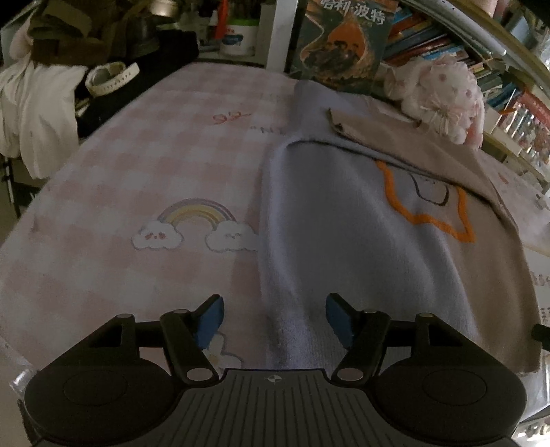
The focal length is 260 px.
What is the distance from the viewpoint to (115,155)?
0.769 ft

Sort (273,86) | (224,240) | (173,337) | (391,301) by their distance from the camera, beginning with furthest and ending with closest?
(273,86) → (224,240) → (391,301) → (173,337)

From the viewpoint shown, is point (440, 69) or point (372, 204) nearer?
point (372, 204)

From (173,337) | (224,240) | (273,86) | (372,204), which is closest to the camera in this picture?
(173,337)

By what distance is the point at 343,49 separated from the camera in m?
0.37

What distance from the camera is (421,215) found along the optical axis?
23.5 centimetres

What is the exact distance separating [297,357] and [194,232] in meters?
0.12

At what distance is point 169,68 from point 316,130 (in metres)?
0.33

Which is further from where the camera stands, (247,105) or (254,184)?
(247,105)

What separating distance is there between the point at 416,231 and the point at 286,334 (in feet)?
0.52

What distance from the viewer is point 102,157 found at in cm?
23.0

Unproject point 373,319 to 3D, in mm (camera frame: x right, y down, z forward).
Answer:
(38, 32, 92)

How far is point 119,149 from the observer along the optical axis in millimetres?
242

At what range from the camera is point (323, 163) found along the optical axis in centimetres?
25.6

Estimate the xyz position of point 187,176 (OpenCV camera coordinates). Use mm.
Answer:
(-83, -57, 229)

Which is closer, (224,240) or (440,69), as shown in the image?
(224,240)

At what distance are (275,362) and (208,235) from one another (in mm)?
107

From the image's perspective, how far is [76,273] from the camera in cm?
15.4

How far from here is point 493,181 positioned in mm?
373

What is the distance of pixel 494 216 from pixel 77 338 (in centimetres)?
49.5

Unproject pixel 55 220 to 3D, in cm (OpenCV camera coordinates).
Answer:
(-20.7, -1.6, 17.5)

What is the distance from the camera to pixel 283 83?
1.357ft

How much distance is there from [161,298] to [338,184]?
184 millimetres
